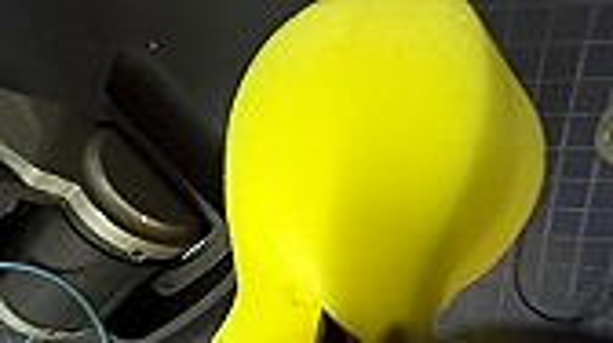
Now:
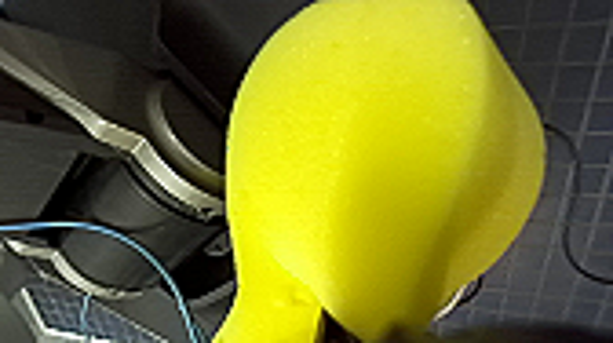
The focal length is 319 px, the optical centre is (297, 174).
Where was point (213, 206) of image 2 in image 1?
[143, 249]
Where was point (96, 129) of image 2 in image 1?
[30, 177]
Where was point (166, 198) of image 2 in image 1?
[97, 242]
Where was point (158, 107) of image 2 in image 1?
[96, 157]
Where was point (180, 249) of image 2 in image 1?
[115, 291]
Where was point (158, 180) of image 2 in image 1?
[89, 224]
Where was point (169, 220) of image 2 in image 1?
[102, 262]
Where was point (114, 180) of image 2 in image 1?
[50, 224]
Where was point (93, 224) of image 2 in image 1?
[25, 264]
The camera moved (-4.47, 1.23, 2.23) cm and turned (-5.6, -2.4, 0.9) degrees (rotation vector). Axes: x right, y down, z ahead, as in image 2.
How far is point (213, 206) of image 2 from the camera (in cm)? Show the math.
In image 1: (143, 249)
Lens distortion: small
Corrected for the turn = (143, 249) rotated by (5.6, 2.4, -0.9) degrees = (163, 218)
Parallax in x = 163 − 213 = -50 px
Pixels from centre = 163 − 297 = -134 px
Depth = (focal length × move right − pixels from centre × move ahead) ÷ parallax = (319 × (-4.47) − (-134) × 2.23) ÷ (-50) = (-1425.93 − (-298.82)) ÷ (-50) = -1127.11 ÷ (-50) = 22.5 cm
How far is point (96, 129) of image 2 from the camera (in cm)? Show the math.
In image 1: (30, 177)
Lens distortion: small
Corrected for the turn = (30, 177) rotated by (5.6, 2.4, -0.9) degrees = (51, 150)
Parallax in x = 51 − 96 = -45 px
Pixels from centre = 51 − 297 = -246 px
Depth = (focal length × move right − pixels from centre × move ahead) ÷ parallax = (319 × (-4.47) − (-246) × 2.23) ÷ (-45) = (-1425.93 − (-548.58)) ÷ (-45) = -877.35 ÷ (-45) = 19.5 cm
